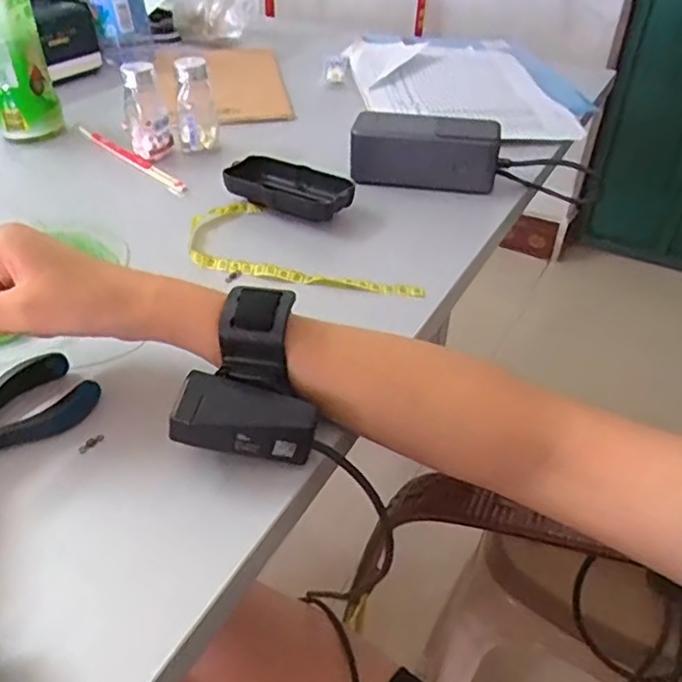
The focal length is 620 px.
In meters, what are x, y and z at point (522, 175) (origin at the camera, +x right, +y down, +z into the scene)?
(0.156, -0.143, 0.539)

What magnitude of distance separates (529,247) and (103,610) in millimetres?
1322

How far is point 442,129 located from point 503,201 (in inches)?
3.33

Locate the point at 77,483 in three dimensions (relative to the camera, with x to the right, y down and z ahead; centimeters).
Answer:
(-13.6, 7.4, 32.3)

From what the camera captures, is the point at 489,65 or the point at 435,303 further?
the point at 489,65

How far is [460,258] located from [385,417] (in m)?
0.276

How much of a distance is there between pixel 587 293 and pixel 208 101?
124.4 cm

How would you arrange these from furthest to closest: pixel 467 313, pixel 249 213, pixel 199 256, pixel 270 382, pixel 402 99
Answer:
pixel 467 313
pixel 402 99
pixel 249 213
pixel 199 256
pixel 270 382

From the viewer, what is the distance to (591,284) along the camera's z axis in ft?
5.058

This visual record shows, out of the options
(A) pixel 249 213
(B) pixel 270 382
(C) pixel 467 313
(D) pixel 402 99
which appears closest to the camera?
(B) pixel 270 382

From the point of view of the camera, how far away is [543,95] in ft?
2.108

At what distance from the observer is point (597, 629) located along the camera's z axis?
57.5 cm

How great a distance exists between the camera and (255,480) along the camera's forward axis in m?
0.316

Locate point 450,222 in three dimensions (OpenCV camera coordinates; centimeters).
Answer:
(9.7, -10.5, 55.2)

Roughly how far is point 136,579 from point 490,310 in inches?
58.38

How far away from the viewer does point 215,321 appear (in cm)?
32.9

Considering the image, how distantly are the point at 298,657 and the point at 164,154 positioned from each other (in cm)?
45.3

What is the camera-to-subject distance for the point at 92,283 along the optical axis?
0.315 m

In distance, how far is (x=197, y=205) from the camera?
533 mm

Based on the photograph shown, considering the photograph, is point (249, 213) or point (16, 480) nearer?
point (16, 480)

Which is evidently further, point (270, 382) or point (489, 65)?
point (489, 65)

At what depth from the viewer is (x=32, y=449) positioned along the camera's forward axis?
1.095ft

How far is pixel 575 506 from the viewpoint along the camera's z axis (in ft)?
1.015
